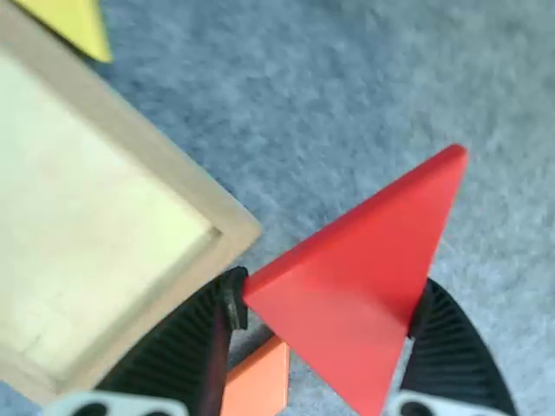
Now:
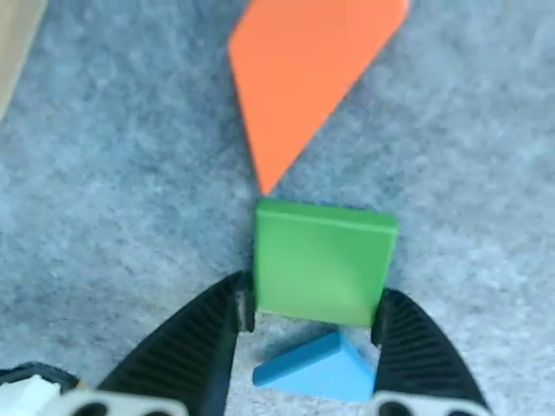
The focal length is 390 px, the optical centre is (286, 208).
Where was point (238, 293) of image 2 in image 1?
on the gripper
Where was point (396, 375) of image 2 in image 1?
on the gripper
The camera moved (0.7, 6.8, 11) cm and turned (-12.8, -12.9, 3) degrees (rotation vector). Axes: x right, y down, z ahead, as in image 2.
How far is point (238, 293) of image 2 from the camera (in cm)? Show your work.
Match in image 1: it moves with the camera, so can't triangulate
Depth ≈ 11.0 cm
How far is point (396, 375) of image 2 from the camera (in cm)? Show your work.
Match in image 1: it moves with the camera, so can't triangulate
Depth ≈ 8.5 cm
